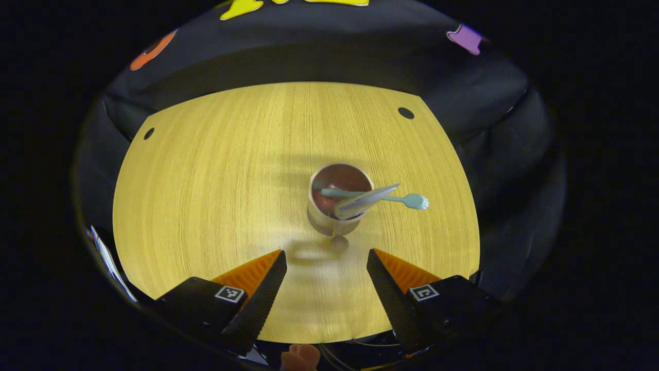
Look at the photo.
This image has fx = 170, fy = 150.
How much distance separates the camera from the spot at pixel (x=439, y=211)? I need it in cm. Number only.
31.2
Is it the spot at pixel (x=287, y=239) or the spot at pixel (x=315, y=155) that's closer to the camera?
spot at pixel (x=287, y=239)
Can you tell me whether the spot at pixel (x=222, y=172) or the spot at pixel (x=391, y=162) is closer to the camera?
spot at pixel (x=222, y=172)
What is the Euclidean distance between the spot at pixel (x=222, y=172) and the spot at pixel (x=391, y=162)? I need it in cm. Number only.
36.0
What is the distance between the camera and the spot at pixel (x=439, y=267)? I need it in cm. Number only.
26.1
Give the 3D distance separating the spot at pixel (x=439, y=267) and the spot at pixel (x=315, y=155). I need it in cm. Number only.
38.9
